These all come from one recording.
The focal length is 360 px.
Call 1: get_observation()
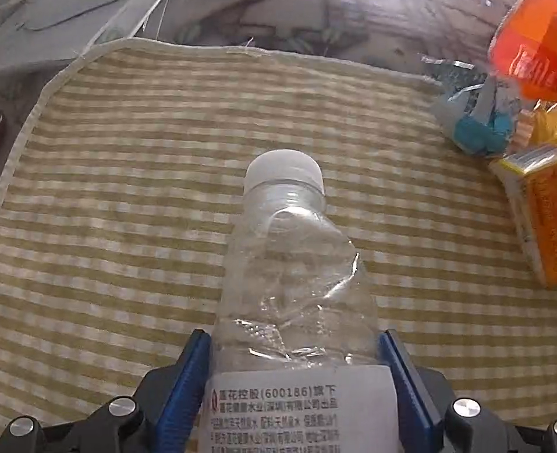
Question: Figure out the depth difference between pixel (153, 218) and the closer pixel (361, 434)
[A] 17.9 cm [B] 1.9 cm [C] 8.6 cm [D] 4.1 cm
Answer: [C] 8.6 cm

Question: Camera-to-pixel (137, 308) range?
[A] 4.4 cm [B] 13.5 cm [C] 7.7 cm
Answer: [B] 13.5 cm

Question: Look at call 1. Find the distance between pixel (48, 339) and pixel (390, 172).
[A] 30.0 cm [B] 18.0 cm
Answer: [B] 18.0 cm

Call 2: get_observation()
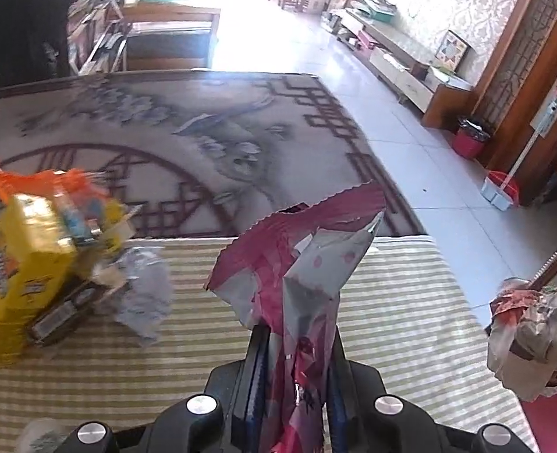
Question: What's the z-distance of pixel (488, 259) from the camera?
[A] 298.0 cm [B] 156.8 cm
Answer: [B] 156.8 cm

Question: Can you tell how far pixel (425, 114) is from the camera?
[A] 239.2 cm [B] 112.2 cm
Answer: [A] 239.2 cm

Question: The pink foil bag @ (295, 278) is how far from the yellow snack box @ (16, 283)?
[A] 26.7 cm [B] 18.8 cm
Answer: [B] 18.8 cm

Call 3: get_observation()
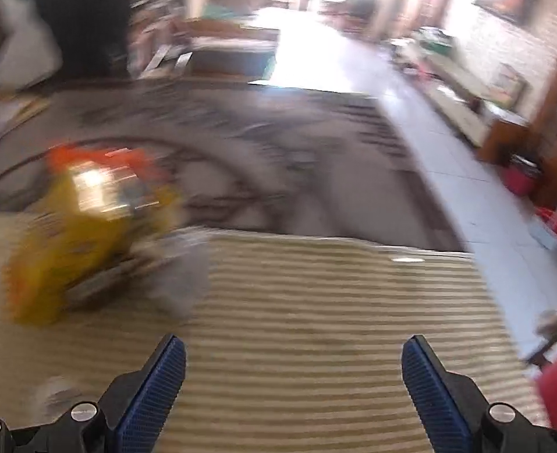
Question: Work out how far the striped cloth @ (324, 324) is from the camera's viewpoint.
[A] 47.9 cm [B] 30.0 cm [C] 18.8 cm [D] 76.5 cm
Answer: [B] 30.0 cm

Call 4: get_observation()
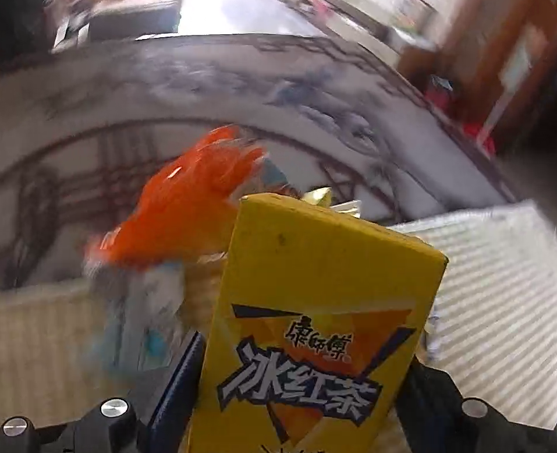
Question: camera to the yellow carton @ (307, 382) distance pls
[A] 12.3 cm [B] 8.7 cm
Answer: [B] 8.7 cm

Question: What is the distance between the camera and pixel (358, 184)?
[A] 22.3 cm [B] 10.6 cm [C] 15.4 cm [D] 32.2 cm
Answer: [D] 32.2 cm

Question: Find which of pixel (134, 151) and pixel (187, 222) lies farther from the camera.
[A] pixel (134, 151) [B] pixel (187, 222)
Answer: [A] pixel (134, 151)

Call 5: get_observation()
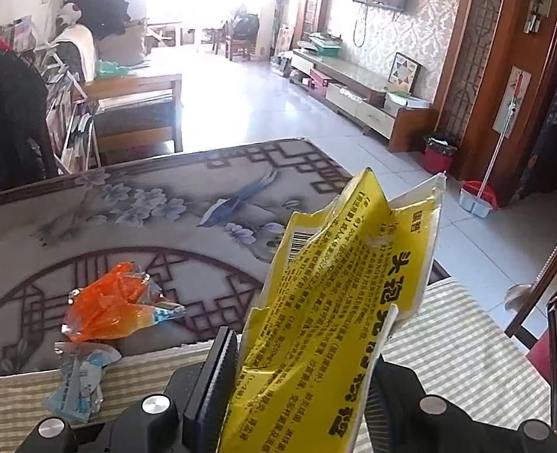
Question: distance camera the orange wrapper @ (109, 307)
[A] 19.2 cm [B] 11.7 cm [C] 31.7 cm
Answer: [C] 31.7 cm

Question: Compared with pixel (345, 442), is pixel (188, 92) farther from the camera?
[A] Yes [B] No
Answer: [A] Yes

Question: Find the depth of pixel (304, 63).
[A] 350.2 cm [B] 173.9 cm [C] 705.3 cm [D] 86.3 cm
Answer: [A] 350.2 cm

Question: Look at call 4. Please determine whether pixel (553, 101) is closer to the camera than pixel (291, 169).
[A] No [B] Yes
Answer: [A] No

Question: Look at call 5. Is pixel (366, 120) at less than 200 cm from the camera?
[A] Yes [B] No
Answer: [B] No

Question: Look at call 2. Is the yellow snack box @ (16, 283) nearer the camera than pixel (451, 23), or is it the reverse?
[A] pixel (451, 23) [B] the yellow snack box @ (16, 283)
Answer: [B] the yellow snack box @ (16, 283)

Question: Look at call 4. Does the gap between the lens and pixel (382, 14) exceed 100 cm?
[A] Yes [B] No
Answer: [A] Yes

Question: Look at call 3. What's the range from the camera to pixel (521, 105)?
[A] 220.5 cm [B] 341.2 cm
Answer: [A] 220.5 cm

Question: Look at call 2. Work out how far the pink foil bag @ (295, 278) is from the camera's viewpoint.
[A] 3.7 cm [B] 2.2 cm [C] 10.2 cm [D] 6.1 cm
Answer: [C] 10.2 cm

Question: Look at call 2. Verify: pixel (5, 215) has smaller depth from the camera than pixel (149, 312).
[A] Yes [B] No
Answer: [A] Yes

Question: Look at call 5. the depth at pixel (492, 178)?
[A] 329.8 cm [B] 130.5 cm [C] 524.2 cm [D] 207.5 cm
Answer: [D] 207.5 cm

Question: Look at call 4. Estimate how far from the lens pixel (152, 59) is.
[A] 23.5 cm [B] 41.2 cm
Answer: [B] 41.2 cm

